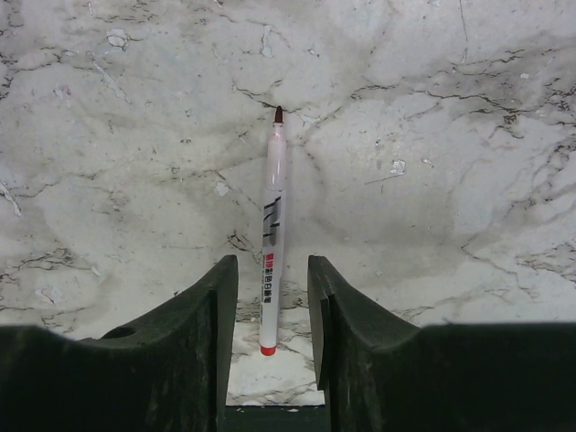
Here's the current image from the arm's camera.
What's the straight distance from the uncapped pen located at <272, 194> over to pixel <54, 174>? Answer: 10.0 centimeters
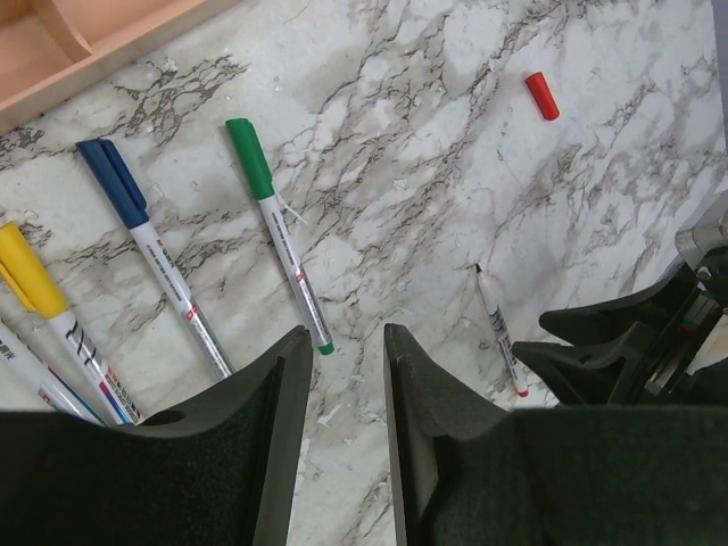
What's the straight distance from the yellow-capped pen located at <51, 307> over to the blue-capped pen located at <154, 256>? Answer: 4.6 centimeters
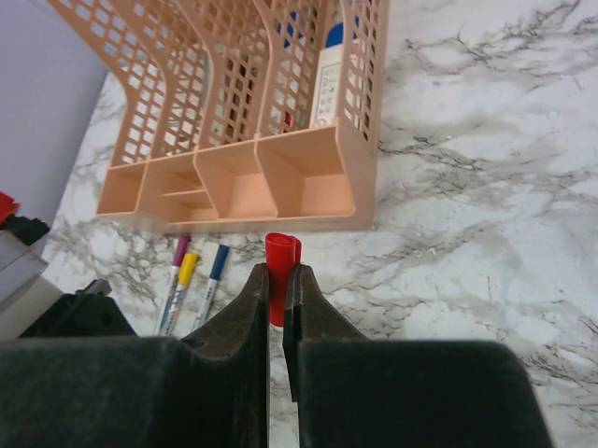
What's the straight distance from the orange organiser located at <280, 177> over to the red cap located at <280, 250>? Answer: 23.6 centimeters
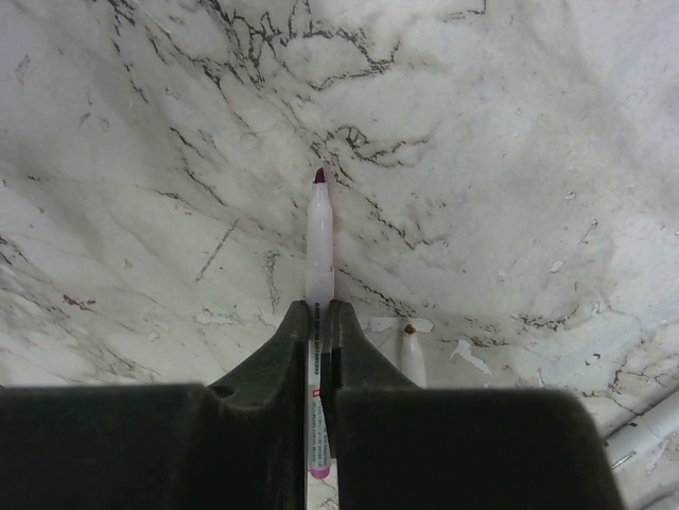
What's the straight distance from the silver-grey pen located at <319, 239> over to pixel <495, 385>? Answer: 8.7 centimeters
